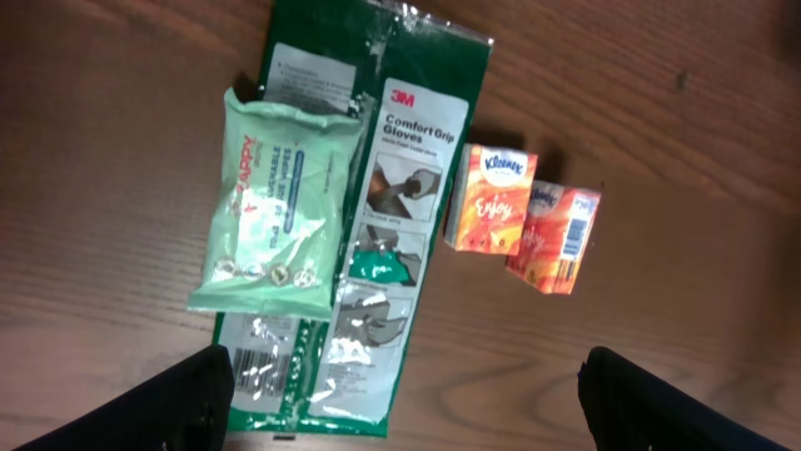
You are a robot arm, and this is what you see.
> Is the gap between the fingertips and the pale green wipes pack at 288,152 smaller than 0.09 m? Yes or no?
no
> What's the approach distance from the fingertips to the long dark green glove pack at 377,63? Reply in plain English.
0.199 m more.
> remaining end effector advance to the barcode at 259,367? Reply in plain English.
0.131 m.
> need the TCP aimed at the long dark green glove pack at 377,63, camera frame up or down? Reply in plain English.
Up in the wrist-cam view.
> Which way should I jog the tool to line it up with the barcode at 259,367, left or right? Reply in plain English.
I'm going with left.
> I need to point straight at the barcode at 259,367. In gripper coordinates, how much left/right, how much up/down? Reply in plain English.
It's 0.097 m to the left and 0.133 m down.
